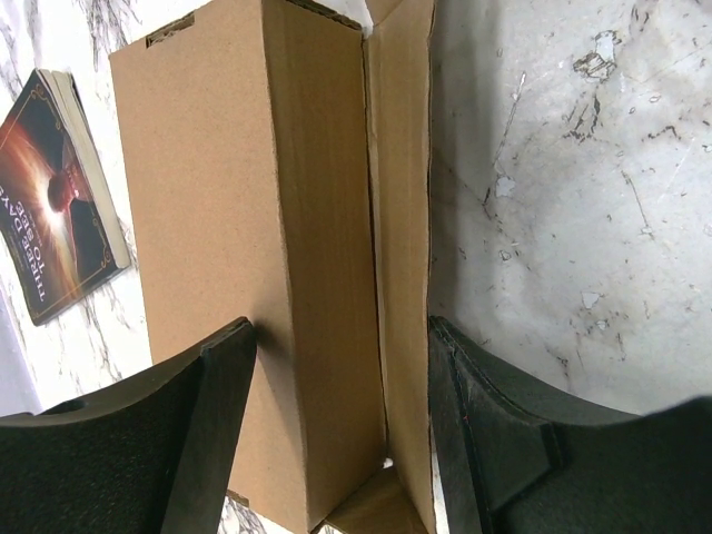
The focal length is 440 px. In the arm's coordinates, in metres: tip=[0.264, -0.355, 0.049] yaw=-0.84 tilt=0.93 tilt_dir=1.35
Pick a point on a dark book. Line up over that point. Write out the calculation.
Dark book: at (60, 228)
Spot straight below the gripper: (340, 326)
Gap right in the picture ≈ -0.298 m
Gap up in the picture ≈ 0.023 m
Picture right, in the arm's axes = (cos(yaw), sin(yaw)) = (cos(-0.84), sin(-0.84)) = (0.667, -0.745)
Picture up, in the arm's axes = (-sin(yaw), cos(yaw)) = (0.745, 0.667)
Move = gap right × picture right + gap up × picture up = -0.298 × (0.667, -0.745) + 0.023 × (0.745, 0.667) = (-0.182, 0.237) m
Goal = tip + move = (0.264, -0.355) + (-0.182, 0.237) = (0.082, -0.118) m
Distance to move = √((-0.182)² + 0.237²) = 0.299 m
Lined up already (within 0.02 m)? 0.299 ≥ 0.02, so no
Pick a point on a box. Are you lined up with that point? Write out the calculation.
Box: at (275, 139)
Spot straight below the gripper: (340, 326)
Gap right in the picture ≈ -0.008 m
Gap up in the picture ≈ 0.060 m
Picture right, in the arm's axes = (cos(yaw), sin(yaw)) = (cos(-0.84), sin(-0.84)) = (0.667, -0.745)
Picture up, in the arm's axes = (-sin(yaw), cos(yaw)) = (0.745, 0.667)
Move = gap right × picture right + gap up × picture up = -0.008 × (0.667, -0.745) + 0.060 × (0.745, 0.667) = (0.039, 0.046) m
Goal = tip + move = (0.264, -0.355) + (0.039, 0.046) = (0.303, -0.309) m
Distance to move = √(0.039² + 0.046²) = 0.060 m
Lined up (within 0.02 m)? 0.060 ≥ 0.02, so no
